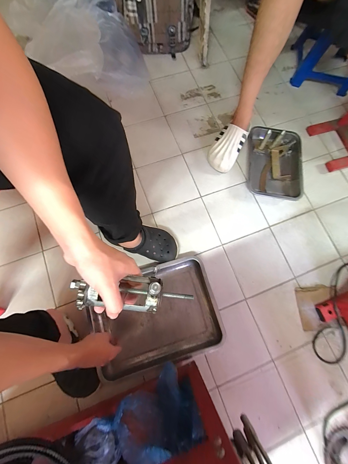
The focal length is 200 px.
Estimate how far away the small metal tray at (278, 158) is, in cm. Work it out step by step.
Edge pixels: (274, 128), (274, 197)
Actual size ≈ 27.5 cm
Size in the image = 197 - 128 = 69 px
Depth = focal length · actual size / size in the image = 200 · 27.5 / 69 = 79.7 cm
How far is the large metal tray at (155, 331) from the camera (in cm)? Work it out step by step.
Edge pixels: (97, 368), (225, 331)
Actual size ≈ 42.7 cm
Size in the image = √((225 - 97)² + (368 - 331)²) = 133 px
Depth = focal length · actual size / size in the image = 200 · 42.7 / 133 = 64.2 cm
